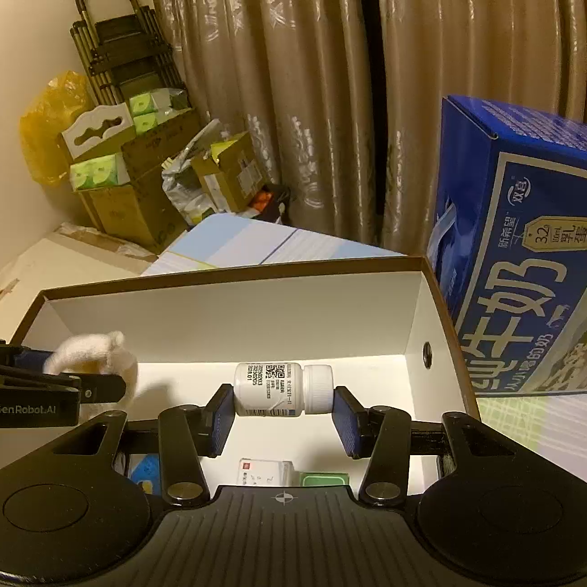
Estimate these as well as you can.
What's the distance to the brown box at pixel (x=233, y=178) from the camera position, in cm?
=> Close to 89.0 centimeters.
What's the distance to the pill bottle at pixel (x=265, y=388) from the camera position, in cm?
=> Close to 13.6 centimeters.
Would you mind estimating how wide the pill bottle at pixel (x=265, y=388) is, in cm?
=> I'd say 2.3 centimeters.
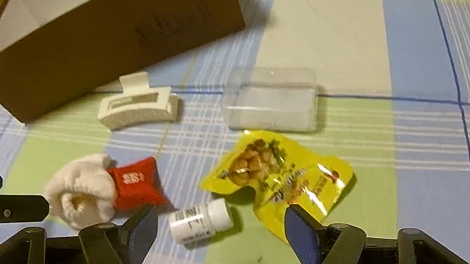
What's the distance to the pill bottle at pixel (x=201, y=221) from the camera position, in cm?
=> Close to 24.1 centimeters.
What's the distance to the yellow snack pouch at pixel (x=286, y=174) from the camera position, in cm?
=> Close to 25.3 centimeters.
